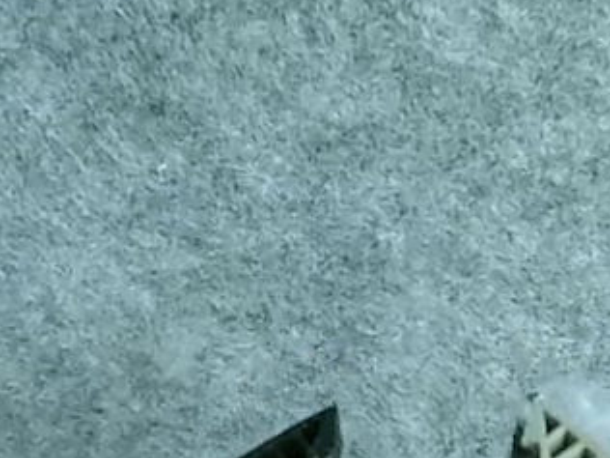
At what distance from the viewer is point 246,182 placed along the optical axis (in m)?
0.162

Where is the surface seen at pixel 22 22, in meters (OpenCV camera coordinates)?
(-0.047, -0.034, 0.157)

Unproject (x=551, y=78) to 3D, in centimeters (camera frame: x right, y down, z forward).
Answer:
(4.3, -2.6, 15.1)

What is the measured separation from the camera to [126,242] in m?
0.168

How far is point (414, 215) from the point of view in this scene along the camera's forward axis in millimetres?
161

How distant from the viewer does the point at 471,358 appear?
16.9 cm

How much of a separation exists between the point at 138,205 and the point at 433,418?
7.2 centimetres

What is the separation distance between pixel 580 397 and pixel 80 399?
10.2cm

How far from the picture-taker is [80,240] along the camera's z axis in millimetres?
169

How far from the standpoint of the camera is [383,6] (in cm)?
15.0

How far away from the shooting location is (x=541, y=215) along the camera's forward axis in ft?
0.519

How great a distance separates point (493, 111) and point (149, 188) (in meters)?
0.064

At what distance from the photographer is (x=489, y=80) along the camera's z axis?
5.97 inches

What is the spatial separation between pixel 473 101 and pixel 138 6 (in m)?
0.059

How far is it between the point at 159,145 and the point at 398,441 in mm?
76

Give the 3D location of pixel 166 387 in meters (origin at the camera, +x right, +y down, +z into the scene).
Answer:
(-0.028, 0.032, 0.178)

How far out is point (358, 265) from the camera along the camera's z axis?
16.5 cm
